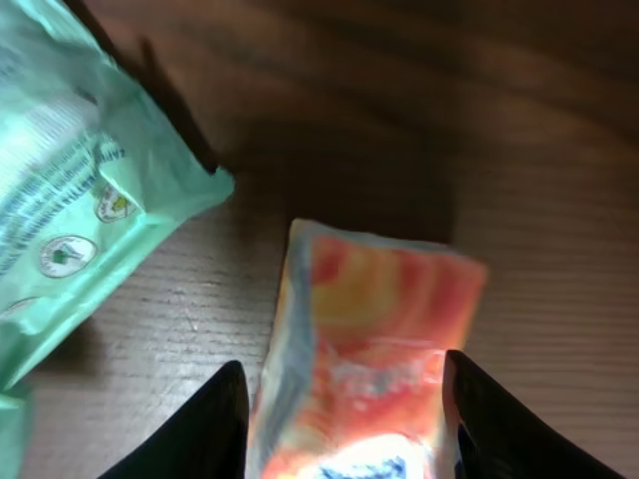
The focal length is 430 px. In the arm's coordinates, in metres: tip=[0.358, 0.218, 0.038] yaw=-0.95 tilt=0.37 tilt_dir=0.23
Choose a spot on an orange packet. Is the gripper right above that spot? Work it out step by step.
Orange packet: at (378, 293)
Going straight down, the gripper lands at: (322, 361)
Error right in the image ≈ 0.016 m
Error up in the image ≈ 0.018 m
Image right, in the arm's axes = (cos(yaw), sin(yaw)) = (cos(-0.95), sin(-0.95)) = (0.582, -0.813)
Image up, in the arm's axes = (-sin(yaw), cos(yaw)) = (0.813, 0.582)
Move = error right * image right + error up * image up = 0.016 * (0.582, -0.813) + 0.018 * (0.813, 0.582) = (0.024, -0.003) m
Target = tip + move = (0.358, 0.218) + (0.024, -0.003) = (0.382, 0.215) m
Length of the move = sqrt(0.024^2 + (-0.003)^2) = 0.024 m
Lined up (within 0.02 m)? 0.024 >= 0.02, so no
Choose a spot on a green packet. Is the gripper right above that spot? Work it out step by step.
Green packet: at (61, 178)
Going straight down, the gripper lands at: (322, 361)
Error right in the image ≈ -0.057 m
Error up in the image ≈ 0.048 m
Image right, in the arm's axes = (cos(yaw), sin(yaw)) = (cos(-0.95), sin(-0.95)) = (0.582, -0.813)
Image up, in the arm's axes = (-sin(yaw), cos(yaw)) = (0.813, 0.582)
Move = error right * image right + error up * image up = -0.057 * (0.582, -0.813) + 0.048 * (0.813, 0.582) = (0.006, 0.074) m
Target = tip + move = (0.358, 0.218) + (0.006, 0.074) = (0.364, 0.292) m
Length of the move = sqrt(0.006^2 + 0.074^2) = 0.074 m
Lined up (within 0.02 m)? 0.074 >= 0.02, so no
